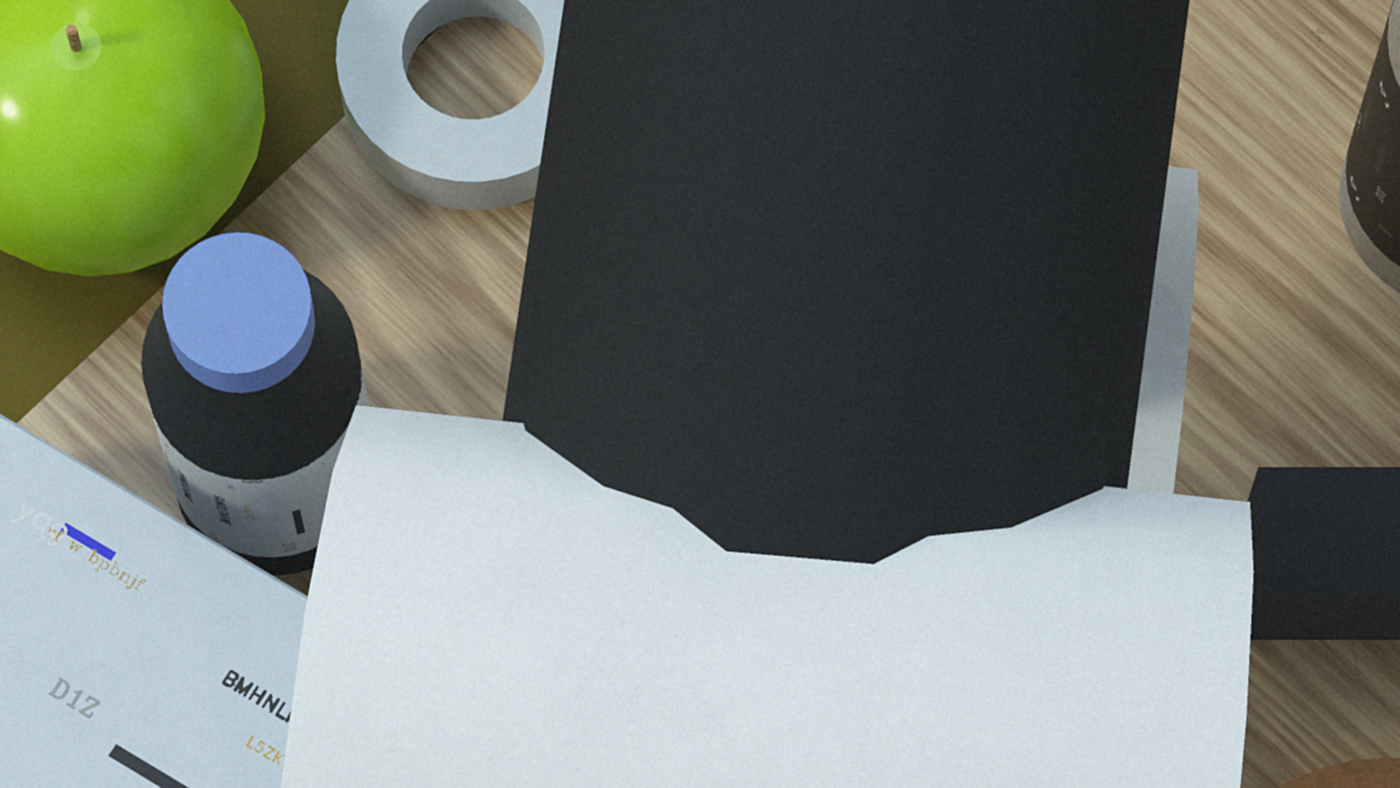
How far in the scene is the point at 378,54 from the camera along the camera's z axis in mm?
1328

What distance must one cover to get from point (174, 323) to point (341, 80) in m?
0.140

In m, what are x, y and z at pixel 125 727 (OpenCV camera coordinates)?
(-0.119, 0.069, 1.228)

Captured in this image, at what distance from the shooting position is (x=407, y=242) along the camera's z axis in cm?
133.5

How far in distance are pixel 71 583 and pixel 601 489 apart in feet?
1.698

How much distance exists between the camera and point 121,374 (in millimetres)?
1325

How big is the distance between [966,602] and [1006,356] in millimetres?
34

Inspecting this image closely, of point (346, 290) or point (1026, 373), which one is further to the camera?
point (346, 290)

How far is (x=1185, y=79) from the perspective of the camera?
134.7 centimetres

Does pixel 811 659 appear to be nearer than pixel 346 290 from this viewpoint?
Yes

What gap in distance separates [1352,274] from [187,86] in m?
0.265

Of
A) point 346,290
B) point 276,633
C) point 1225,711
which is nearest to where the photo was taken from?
point 1225,711

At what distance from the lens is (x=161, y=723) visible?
1228 mm

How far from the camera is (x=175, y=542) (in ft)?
4.067

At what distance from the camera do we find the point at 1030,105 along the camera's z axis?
741 millimetres

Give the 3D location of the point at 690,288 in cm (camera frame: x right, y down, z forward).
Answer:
(-0.1, -1.3, 73.6)

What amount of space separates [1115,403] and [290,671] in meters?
0.501

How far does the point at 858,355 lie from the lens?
0.730 meters

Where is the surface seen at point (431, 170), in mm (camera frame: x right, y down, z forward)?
(-60, -50, 1320)

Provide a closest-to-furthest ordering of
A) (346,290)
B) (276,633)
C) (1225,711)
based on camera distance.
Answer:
(1225,711) < (276,633) < (346,290)

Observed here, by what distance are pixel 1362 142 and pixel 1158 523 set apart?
22.21 inches

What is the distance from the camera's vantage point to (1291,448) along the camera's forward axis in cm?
132.0
